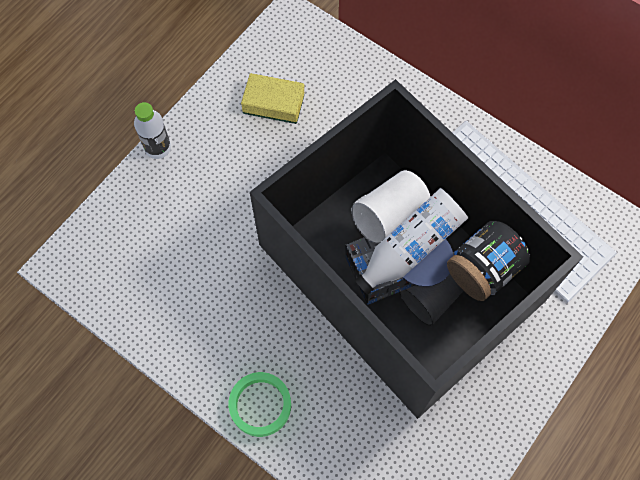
Is pixel (145, 148) nearer the camera than the mug @ (389, 205), or is it the reverse?
the mug @ (389, 205)
Estimate the distance between the camera and the jar @ (488, 260).
approximately 1.22 metres
How far is the mug @ (389, 205) away from the jar @ (488, 260)?
approximately 0.17 metres
Give me the depth of the bottle @ (412, 240).
approximately 1.22 metres
Report the depth value at pixel (387, 315).
approximately 1.39 metres
Where along the depth axis is pixel (351, 155), counting from the camera?
approximately 1.39 metres
